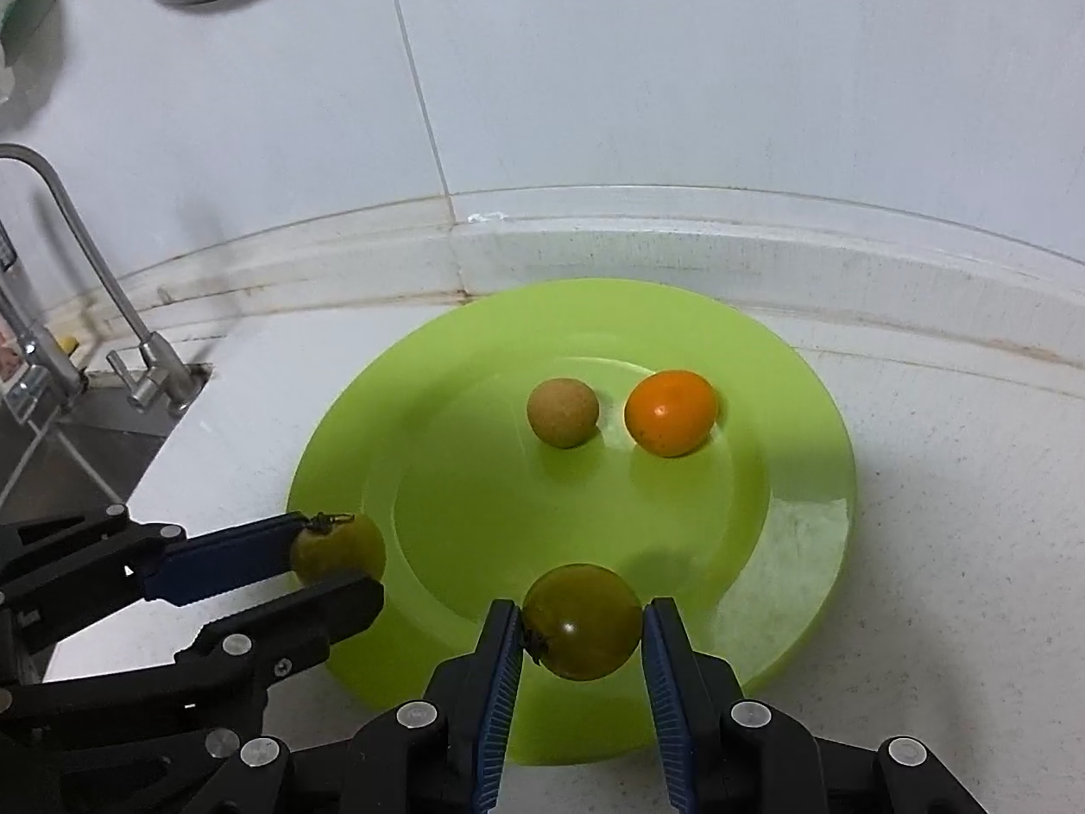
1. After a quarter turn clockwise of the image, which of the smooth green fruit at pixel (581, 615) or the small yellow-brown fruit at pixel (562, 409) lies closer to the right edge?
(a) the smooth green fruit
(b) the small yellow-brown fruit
(b) the small yellow-brown fruit
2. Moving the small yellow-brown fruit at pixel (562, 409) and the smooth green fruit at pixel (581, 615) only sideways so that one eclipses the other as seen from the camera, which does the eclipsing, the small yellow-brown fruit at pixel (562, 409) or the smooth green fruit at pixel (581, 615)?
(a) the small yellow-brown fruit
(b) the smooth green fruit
(b) the smooth green fruit
